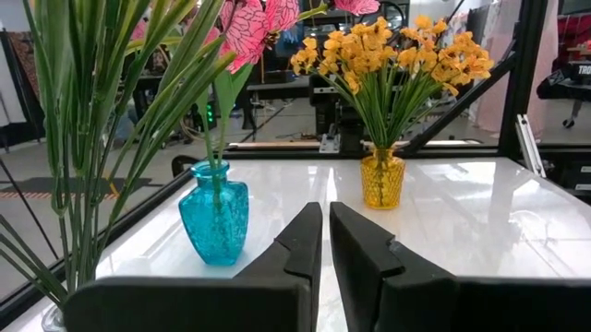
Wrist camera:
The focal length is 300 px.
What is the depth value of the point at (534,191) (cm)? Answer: The point at (534,191) sits about 52.9 centimeters away.
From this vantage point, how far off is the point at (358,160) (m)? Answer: 0.746 meters.
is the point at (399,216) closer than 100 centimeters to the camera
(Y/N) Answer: Y.
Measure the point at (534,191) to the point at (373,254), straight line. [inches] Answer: Roughly 24.2 inches.
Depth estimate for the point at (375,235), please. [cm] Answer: It's roughly 7.8 centimeters from the lens.
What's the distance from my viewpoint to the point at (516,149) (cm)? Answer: 66.9 centimeters.
